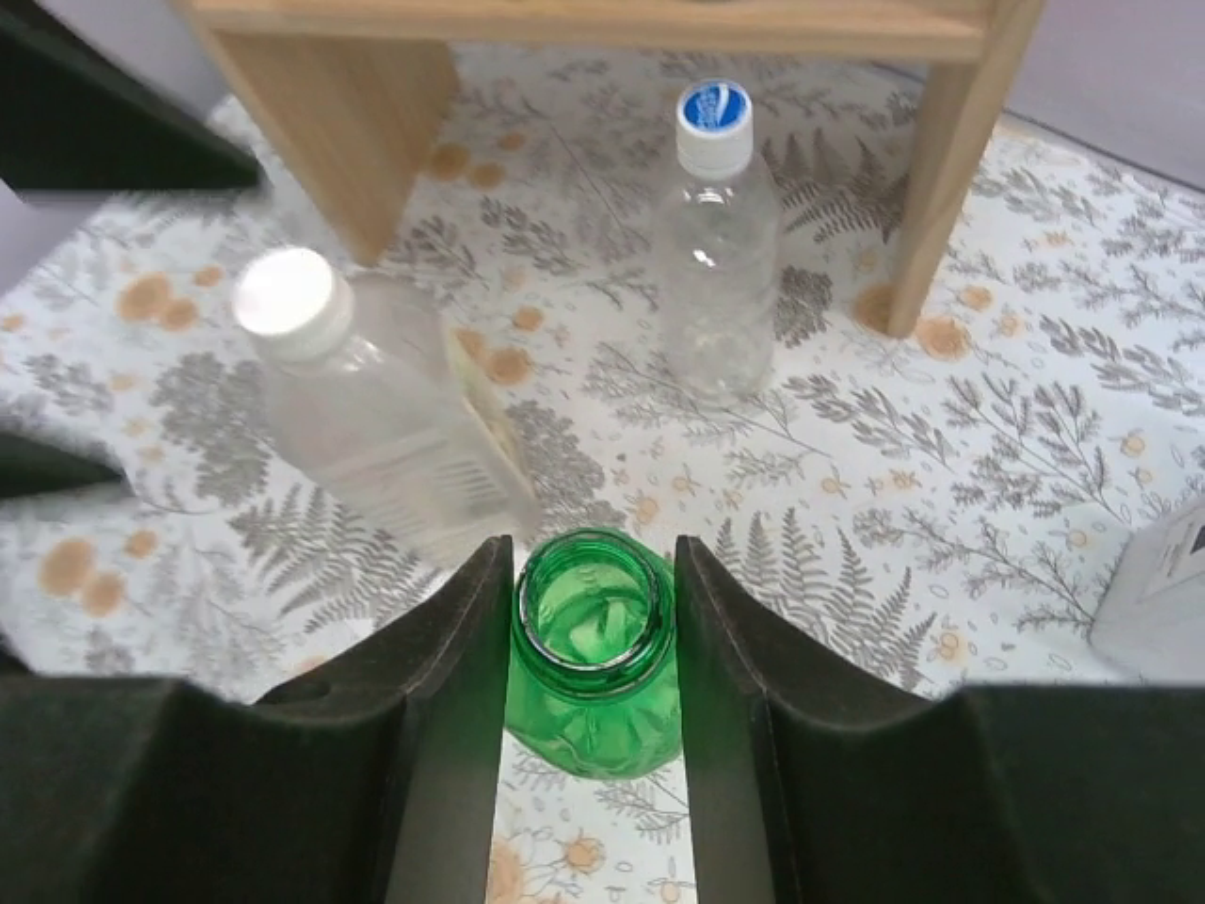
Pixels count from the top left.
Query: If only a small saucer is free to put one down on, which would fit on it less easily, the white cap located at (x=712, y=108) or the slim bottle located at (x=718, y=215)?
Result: the slim bottle
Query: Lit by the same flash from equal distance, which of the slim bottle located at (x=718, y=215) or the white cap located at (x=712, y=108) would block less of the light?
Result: the white cap
